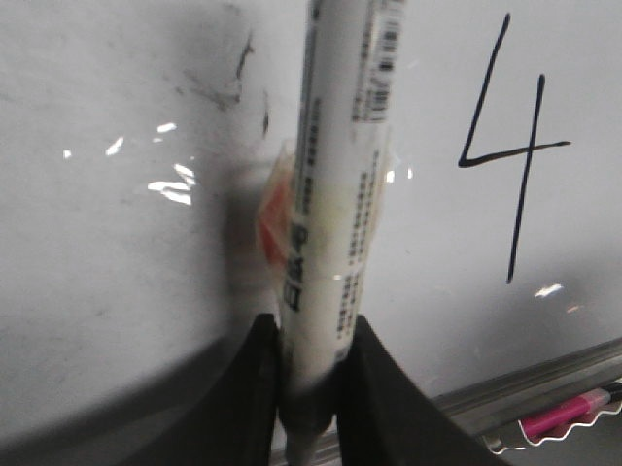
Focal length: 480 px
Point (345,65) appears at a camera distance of 0.07 metres.
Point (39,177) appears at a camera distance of 0.10 metres.
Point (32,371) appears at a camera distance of 0.10 metres.
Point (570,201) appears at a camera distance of 0.19 metres.
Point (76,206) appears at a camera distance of 0.10 metres.
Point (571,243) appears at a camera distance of 0.20 metres.
